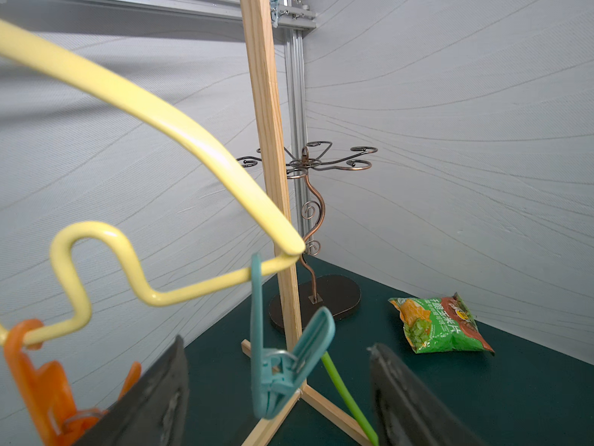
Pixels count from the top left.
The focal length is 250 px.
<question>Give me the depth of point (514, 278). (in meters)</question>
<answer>Around 0.512 meters</answer>
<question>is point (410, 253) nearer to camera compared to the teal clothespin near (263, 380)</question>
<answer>No</answer>
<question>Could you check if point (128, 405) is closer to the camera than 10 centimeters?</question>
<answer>Yes</answer>
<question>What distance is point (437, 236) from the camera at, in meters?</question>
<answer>Around 0.570 meters</answer>
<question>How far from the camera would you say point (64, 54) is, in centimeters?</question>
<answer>Around 5.7 centimeters</answer>
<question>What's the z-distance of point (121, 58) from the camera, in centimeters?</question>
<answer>Around 34.6 centimeters</answer>
